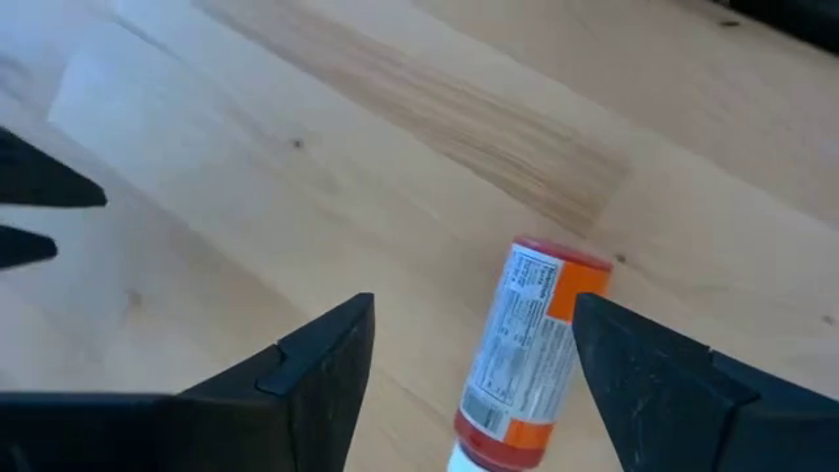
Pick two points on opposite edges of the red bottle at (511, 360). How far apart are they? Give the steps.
Real size ≈ 3.0 cm
Edges: (479, 349), (567, 379)
Size in the image = √((567 − 479)² + (379 − 349)²) = 93 px
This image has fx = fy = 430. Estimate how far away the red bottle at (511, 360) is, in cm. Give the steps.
Depth = focal length × real size / size in the image = 430 × 3.0 / 93 = 13.9 cm
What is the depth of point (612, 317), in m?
0.09
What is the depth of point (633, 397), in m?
0.08
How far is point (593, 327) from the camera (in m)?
0.09
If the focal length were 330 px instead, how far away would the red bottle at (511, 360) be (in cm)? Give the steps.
Depth = focal length × real size / size in the image = 330 × 3.0 / 93 = 10.6 cm
